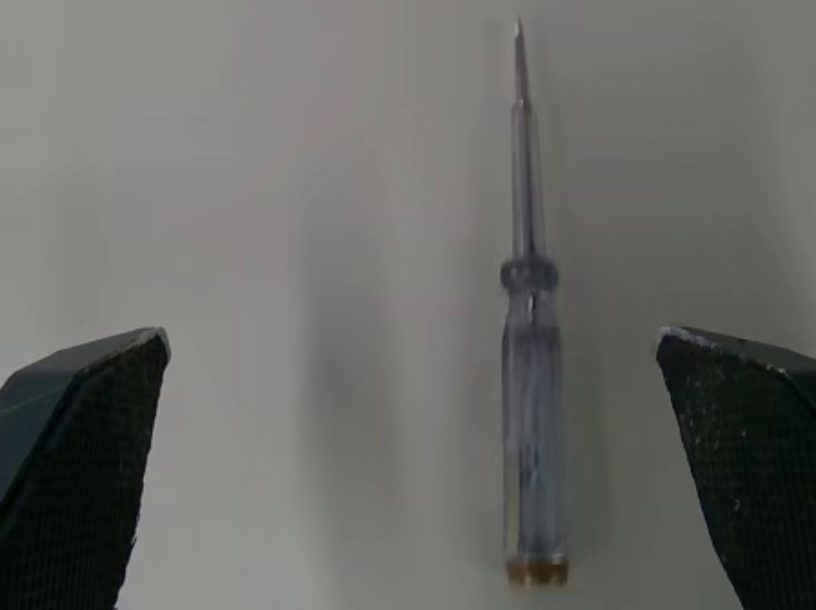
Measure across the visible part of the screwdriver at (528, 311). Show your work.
Physical size ≈ 13.0 cm
Opposite edges: (521, 28), (536, 583)
Apparent size = sqrt((536 - 521)^2 + (583 - 28)^2) = 555 px
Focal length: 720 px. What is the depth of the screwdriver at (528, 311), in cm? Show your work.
Distance = focal length * physical size / apparent size = 720 * 13.0 / 555 = 16.9 cm
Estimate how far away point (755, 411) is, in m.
0.079
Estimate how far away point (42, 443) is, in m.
0.065
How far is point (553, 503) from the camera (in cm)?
14.4
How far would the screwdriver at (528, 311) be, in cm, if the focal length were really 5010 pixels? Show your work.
Distance = focal length * physical size / apparent size = 5010 * 13.0 / 555 = 117.4 cm
